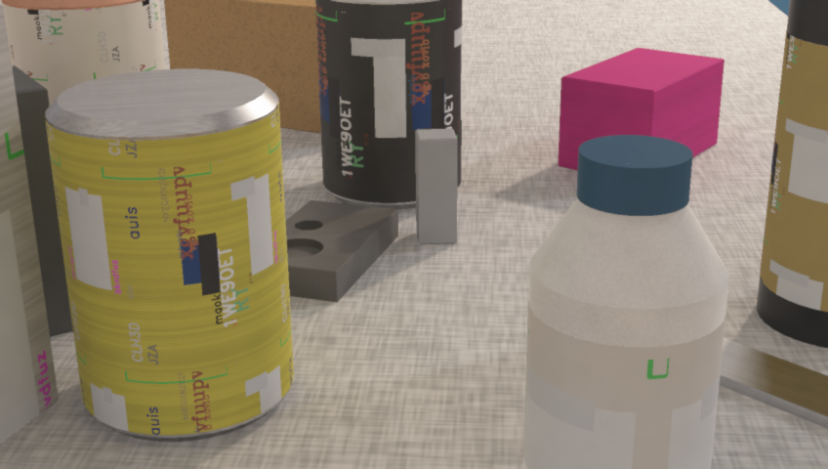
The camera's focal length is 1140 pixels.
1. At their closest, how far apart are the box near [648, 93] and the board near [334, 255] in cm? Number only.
13.7
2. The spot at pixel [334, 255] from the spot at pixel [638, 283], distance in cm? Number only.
21.8
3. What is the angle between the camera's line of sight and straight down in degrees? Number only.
69
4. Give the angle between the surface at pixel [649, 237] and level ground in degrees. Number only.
57
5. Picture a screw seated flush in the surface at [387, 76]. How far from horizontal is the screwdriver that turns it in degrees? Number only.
0
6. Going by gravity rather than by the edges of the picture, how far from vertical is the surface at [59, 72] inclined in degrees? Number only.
0
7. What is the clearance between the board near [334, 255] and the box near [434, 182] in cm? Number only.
0.9
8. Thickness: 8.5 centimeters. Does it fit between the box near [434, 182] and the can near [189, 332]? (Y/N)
Y
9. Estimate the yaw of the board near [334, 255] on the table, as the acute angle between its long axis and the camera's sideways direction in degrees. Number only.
72
